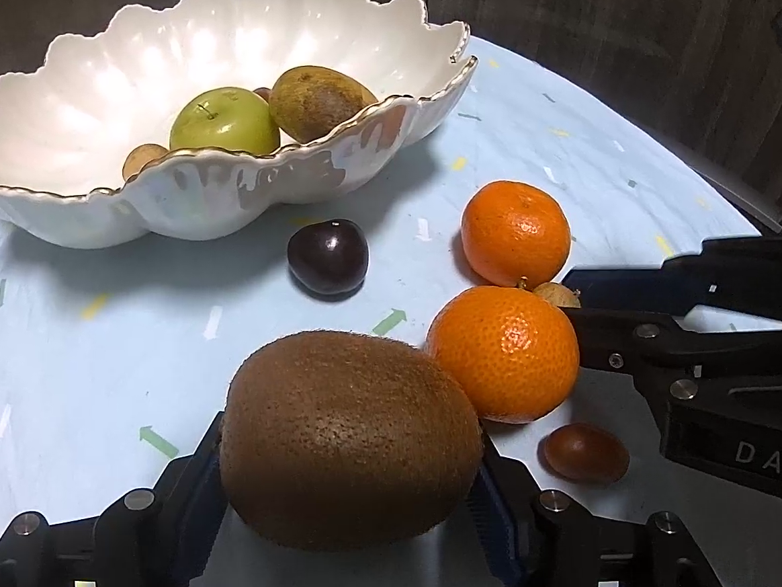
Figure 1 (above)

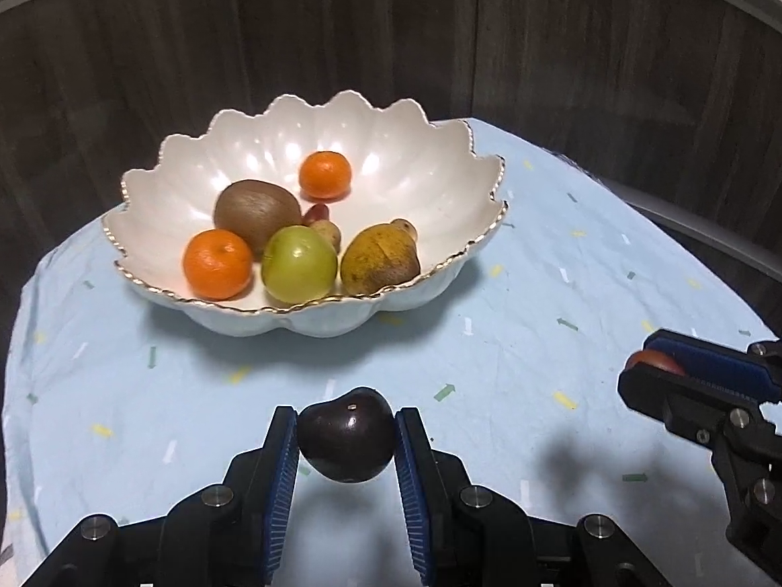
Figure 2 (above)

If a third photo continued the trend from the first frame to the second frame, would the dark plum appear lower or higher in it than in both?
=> Lower.
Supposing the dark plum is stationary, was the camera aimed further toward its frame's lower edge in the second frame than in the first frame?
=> No.
